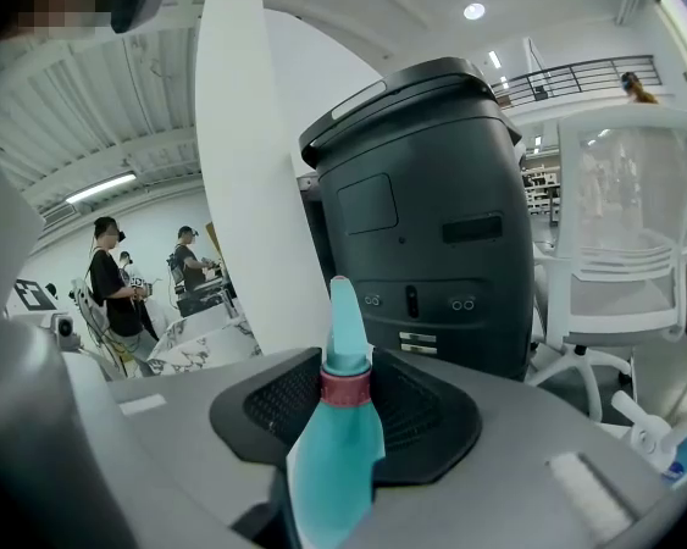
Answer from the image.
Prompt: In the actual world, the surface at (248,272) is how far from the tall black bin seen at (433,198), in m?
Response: Around 0.45 m.

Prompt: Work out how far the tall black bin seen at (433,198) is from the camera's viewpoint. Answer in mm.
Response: Approximately 321 mm.

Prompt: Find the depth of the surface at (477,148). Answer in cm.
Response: About 25 cm.

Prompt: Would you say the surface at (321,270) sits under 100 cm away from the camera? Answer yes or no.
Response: yes

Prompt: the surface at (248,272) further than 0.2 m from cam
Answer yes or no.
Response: yes

